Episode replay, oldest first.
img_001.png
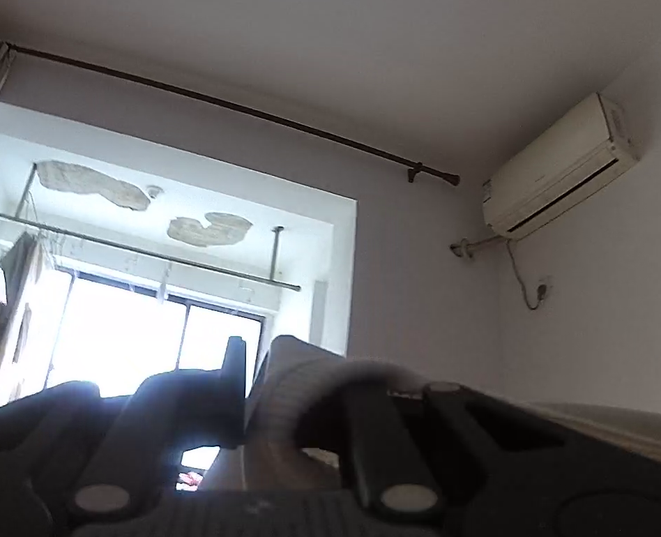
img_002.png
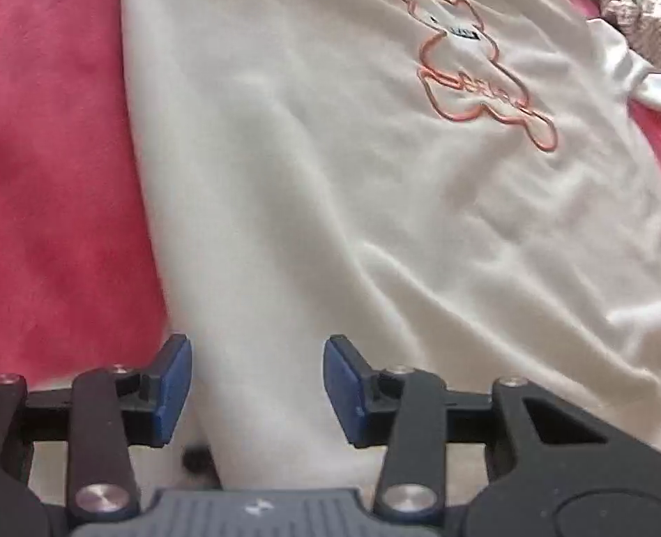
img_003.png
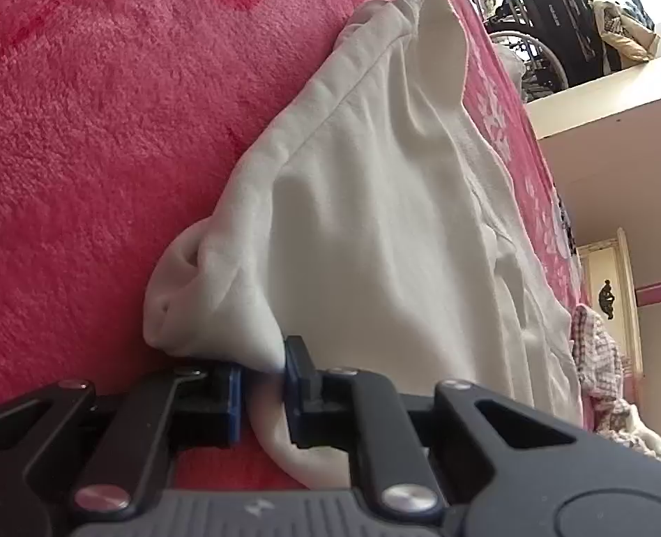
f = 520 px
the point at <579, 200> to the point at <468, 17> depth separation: 1.2 m
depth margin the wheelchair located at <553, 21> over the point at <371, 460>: 1.7 m
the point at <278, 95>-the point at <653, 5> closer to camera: the point at <278, 95>
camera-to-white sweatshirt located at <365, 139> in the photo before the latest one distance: 0.3 m
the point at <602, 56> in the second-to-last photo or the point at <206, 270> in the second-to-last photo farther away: the point at <602, 56> in the second-to-last photo
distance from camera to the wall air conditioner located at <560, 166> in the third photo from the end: 1.9 m
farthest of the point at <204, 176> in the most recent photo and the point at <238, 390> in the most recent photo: the point at <204, 176> in the most recent photo
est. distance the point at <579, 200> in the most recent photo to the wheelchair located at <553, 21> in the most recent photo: 0.7 m
